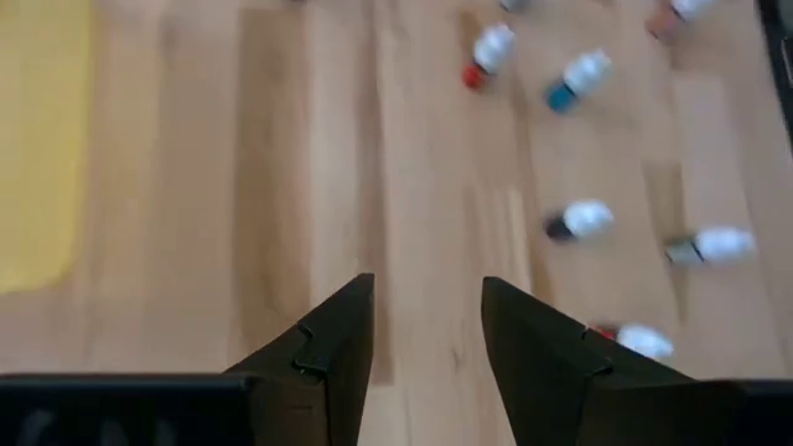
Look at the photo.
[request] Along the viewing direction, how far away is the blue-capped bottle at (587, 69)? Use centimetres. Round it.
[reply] About 24 cm.
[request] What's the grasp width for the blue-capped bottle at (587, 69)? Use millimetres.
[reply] About 21 mm.
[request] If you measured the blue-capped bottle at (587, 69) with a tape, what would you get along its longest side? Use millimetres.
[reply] About 45 mm.
